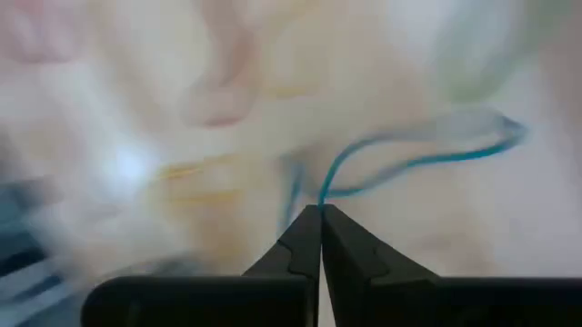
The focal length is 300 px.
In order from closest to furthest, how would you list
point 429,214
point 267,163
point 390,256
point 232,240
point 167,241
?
point 390,256 < point 429,214 < point 267,163 < point 232,240 < point 167,241

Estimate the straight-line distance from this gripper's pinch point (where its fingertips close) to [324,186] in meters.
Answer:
0.073

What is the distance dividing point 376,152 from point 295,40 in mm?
77

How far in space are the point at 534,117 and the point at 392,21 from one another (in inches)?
3.20

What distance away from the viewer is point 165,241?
0.782 feet

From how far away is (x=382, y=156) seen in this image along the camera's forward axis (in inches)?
6.53

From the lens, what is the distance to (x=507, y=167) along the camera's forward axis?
14.8cm

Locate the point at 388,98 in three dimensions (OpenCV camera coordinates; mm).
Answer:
(51, -36, 156)

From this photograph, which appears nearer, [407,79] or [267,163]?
[407,79]

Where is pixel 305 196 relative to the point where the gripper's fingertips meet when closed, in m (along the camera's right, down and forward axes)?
(-0.003, 0.001, 0.079)

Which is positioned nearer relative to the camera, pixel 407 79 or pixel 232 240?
pixel 407 79

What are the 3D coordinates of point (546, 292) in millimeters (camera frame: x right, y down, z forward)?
(31, 15, 36)

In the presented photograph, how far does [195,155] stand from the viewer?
20.6 centimetres

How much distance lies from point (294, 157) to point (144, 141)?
11.6cm

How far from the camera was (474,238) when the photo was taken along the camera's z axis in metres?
0.162

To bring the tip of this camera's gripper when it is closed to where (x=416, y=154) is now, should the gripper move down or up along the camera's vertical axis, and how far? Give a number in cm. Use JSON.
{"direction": "up", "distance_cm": 2.4}

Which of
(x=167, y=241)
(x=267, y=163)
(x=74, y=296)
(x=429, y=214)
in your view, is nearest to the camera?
(x=429, y=214)

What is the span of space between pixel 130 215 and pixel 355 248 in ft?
0.748

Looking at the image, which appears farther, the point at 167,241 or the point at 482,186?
the point at 167,241

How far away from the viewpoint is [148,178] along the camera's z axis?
0.225 metres

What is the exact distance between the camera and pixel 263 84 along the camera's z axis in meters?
0.176

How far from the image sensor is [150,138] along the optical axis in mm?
214

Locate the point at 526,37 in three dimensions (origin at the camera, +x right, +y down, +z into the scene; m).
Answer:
(0.104, -0.057, 0.131)

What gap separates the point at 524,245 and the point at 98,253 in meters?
0.326

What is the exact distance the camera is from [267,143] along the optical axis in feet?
0.609

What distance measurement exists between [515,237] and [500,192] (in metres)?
0.027

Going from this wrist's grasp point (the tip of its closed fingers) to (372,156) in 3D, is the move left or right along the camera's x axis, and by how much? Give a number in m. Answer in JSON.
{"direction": "right", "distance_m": 0.034}
